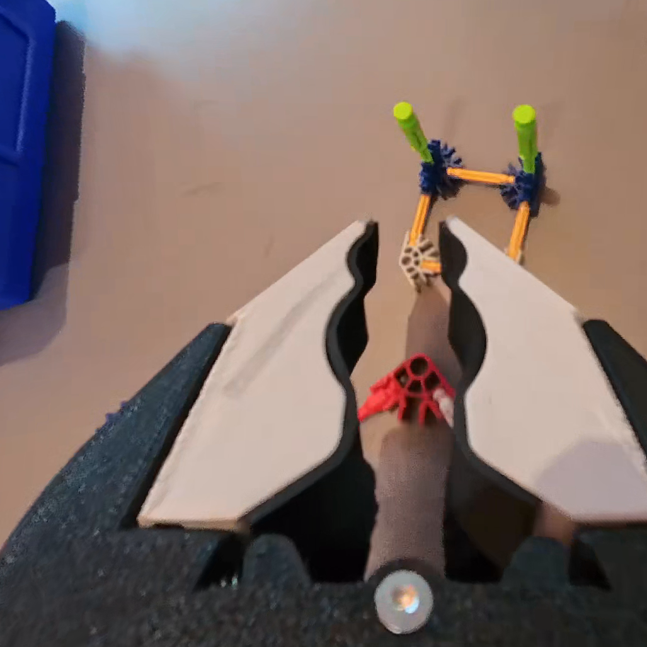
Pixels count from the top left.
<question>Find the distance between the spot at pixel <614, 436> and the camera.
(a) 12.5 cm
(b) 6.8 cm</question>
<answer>b</answer>
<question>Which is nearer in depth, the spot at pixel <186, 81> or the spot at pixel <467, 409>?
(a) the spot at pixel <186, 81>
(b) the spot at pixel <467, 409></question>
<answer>b</answer>
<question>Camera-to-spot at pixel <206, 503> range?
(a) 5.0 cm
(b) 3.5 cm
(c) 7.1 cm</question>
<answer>c</answer>
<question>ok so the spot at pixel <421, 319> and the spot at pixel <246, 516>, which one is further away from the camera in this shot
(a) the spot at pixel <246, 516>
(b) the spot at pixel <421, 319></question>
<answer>b</answer>
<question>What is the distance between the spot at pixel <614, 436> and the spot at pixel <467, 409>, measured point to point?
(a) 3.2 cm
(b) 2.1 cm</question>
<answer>b</answer>
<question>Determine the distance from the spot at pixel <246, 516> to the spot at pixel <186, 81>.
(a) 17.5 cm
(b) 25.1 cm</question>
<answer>b</answer>
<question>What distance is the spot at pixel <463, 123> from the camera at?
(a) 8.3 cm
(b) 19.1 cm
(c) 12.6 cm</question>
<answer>b</answer>
